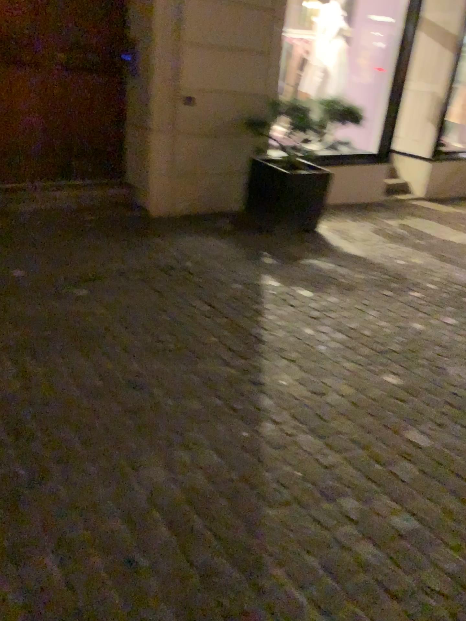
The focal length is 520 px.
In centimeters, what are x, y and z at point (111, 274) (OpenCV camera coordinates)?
(-85, -21, 365)

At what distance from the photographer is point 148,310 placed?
3.13 metres

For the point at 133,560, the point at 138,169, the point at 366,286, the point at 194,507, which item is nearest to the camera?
the point at 133,560

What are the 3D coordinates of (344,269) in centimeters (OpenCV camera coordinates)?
(94, -29, 432)

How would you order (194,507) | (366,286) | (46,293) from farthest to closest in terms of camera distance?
(366,286), (46,293), (194,507)

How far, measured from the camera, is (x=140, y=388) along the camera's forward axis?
232 centimetres

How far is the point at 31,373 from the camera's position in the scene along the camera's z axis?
2375mm

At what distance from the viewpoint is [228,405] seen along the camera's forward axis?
2.26m

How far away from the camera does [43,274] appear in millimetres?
3543

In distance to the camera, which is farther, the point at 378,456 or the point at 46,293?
the point at 46,293

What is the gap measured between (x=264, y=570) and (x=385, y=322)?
7.00 feet

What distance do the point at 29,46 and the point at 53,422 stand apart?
3734 mm

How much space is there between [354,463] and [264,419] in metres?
0.41

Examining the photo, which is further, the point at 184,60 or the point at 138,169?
the point at 138,169

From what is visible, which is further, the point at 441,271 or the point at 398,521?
the point at 441,271

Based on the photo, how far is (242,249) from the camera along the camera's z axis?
4531mm

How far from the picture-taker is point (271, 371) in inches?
101

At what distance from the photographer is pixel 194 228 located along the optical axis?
4.99m

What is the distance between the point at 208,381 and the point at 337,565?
42.9 inches

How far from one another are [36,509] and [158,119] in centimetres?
386

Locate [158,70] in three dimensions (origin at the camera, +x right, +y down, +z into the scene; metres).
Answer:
(-0.65, -2.05, 4.54)

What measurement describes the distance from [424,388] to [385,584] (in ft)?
4.10

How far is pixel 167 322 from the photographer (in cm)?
299
